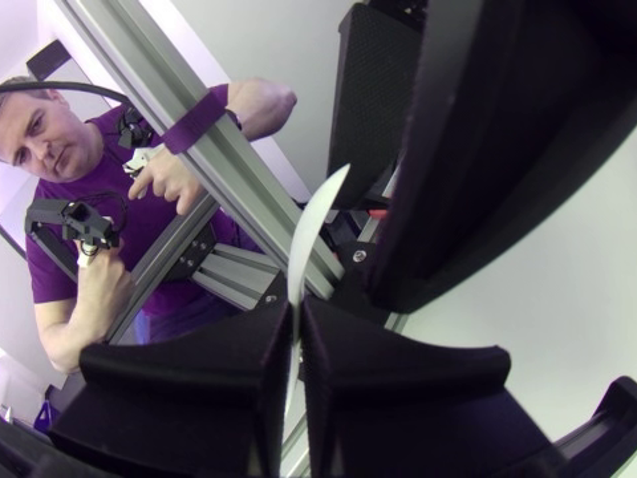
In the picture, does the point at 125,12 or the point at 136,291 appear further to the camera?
the point at 136,291

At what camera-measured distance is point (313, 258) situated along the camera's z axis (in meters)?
0.216

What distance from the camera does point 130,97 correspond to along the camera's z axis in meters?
0.128

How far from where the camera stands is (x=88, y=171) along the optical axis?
46.6 cm

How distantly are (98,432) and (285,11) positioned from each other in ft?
4.067

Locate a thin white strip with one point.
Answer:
(315, 233)

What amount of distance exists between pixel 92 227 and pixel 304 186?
4.180 feet

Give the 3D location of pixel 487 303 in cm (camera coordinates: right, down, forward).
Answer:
(16.2, 6.3, 25.3)

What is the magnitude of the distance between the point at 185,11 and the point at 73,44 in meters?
1.613

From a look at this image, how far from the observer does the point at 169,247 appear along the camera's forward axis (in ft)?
1.735

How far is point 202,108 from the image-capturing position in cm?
13.9

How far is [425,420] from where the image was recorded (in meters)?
0.036

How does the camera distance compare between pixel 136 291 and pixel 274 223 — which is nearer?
pixel 274 223

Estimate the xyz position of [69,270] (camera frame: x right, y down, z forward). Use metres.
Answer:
(-0.453, 0.065, 0.412)

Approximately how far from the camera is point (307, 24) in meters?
0.934

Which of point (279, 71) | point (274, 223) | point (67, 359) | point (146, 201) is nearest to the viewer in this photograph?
point (274, 223)

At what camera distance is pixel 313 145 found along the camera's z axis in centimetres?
136.4

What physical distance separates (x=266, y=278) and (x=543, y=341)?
32.2 centimetres
